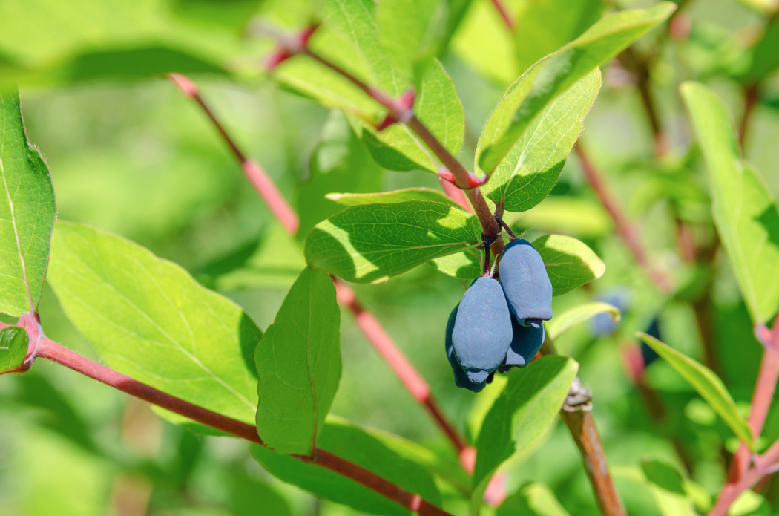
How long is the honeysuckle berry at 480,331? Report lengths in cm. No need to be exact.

2 cm.

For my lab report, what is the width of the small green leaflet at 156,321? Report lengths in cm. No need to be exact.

2 cm.

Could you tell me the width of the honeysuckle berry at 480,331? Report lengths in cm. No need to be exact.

1 cm.

